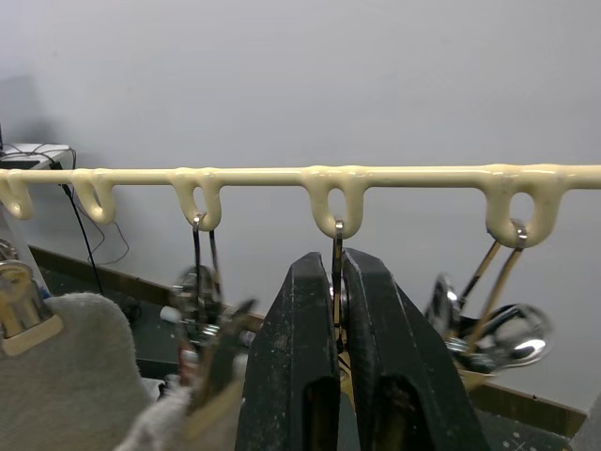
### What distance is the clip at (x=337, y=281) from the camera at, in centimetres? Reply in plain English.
The z-distance from the camera to the clip at (x=337, y=281) is 9.8 cm.

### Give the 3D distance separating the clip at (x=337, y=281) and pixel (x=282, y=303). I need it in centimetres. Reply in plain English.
The actual distance between the clip at (x=337, y=281) and pixel (x=282, y=303) is close to 2.4 cm.

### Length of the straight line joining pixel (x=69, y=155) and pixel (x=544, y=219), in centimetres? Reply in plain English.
As the crow flies, pixel (x=69, y=155) to pixel (x=544, y=219) is 112.3 cm.

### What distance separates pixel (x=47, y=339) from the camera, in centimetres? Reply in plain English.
From the viewpoint of this photo, pixel (x=47, y=339) is 15.9 cm away.

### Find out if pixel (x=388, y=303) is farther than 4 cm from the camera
Yes

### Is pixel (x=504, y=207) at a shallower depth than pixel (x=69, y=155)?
Yes

